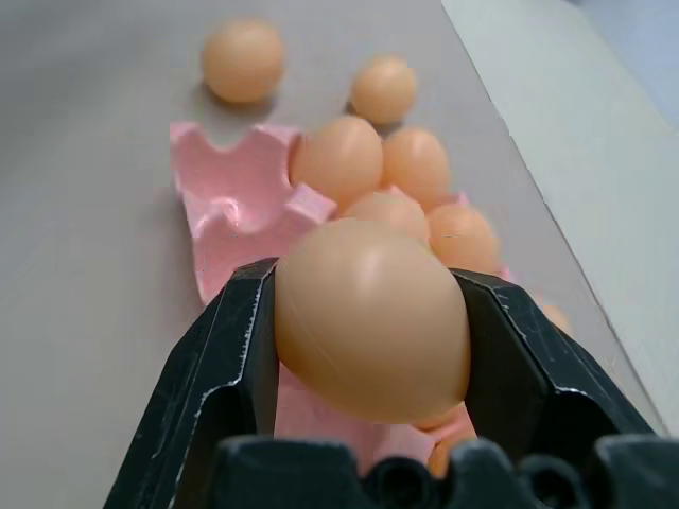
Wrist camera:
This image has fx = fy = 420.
### Report the depth value at point (x=399, y=442). [millimeters]
120mm.

### How far does the camera sit from point (x=352, y=363)? [millimeters]
76mm.

### Estimate the camera's range to point (x=430, y=283). [millimeters]
81mm.

### Can you tell how far point (x=633, y=390) is from the camera? [millimeters]
234mm.

### Tell me how far into the scene point (x=317, y=338) sits, measured from the camera. [millimeters]
77mm.

### Can you tell how far point (x=379, y=207) is from the camera? [millimeters]
166mm.

